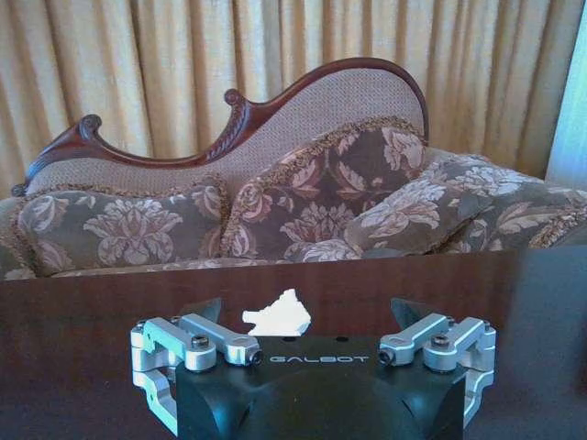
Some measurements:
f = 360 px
Prompt: Now determine: point [67, 294] or point [96, 188], which is farther from the camera?
Response: Point [96, 188] is further.

Prompt: Looking at this photo, what's the depth of point [484, 104]?
Response: Maybe 2.02 m.

Prompt: Calculate the distance from point [67, 294] to point [48, 16].
Response: 1.98 m

Prompt: Estimate the camera's range to point [350, 60].
Response: 1.43 m.

Prompt: I want to know how far point [66, 36] is from point [484, 104].
Response: Roughly 2.23 m in a straight line.

Prompt: Find the distance between point [96, 188] and point [350, 60].
Response: The distance is about 1.08 m.

Prompt: Say the depth of point [48, 16].
Response: Maybe 1.70 m.

Prompt: What depth would a depth sensor at the camera report for point [137, 167]?
Response: It's 1.43 m away.

